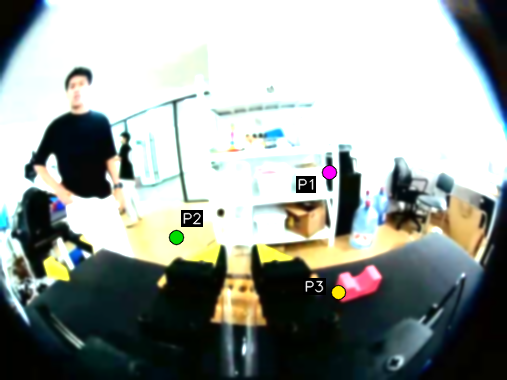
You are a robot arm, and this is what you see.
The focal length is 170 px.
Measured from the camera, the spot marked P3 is 0.22 meters away.
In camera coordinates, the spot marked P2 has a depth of 2.05 meters.
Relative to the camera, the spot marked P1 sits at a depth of 1.60 meters.
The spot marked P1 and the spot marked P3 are 1.59 meters apart.
